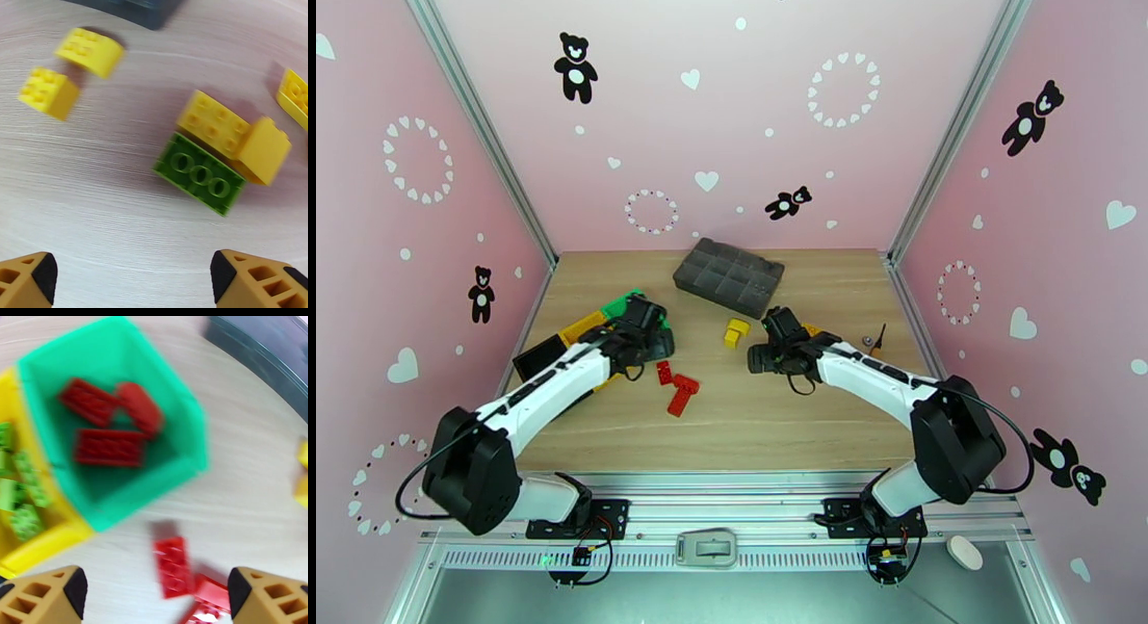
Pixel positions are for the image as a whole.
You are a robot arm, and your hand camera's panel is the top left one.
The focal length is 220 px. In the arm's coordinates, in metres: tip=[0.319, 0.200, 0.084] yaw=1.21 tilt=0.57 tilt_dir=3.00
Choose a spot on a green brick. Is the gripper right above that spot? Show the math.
Green brick: at (199, 173)
Where the gripper would land: (147, 227)
Offset right in the image ≈ 0.038 m
Offset up in the image ≈ 0.043 m
Image right, in the arm's axes = (cos(yaw), sin(yaw)) = (cos(1.21), sin(1.21)) = (0.353, 0.936)
Image up, in the arm's axes = (-sin(yaw), cos(yaw)) = (-0.936, 0.353)
Move = offset right × image right + offset up × image up = 0.038 × (0.353, 0.936) + 0.043 × (-0.936, 0.353) = (-0.027, 0.051) m
New position = tip + move = (0.319, 0.200) + (-0.027, 0.051) = (0.292, 0.251) m
Distance to move = √((-0.027)² + 0.051²) = 0.058 m
Lined up (within 0.02 m)? 0.058 ≥ 0.02, so no
